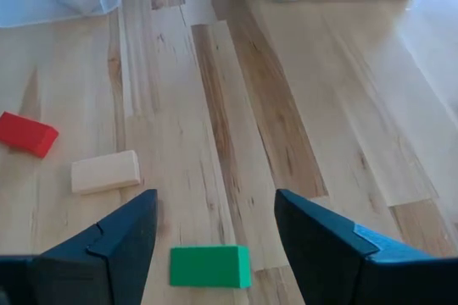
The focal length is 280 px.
### If a reach ended at the green block near column 208, row 266 instead of the red block near column 21, row 132, which way must the arm go to fix it, left or right?
a: right
b: left
b

### Does the green block near column 208, row 266 sit sideways between the plain wood block near column 108, row 172 and the image's left edge?
a: no
b: yes
a

### Sweeping the plain wood block near column 108, row 172 farther from the red block near column 21, row 132: fingers go on which side of the plain wood block near column 108, row 172, left or right, in the camera view?
a: right
b: left
b

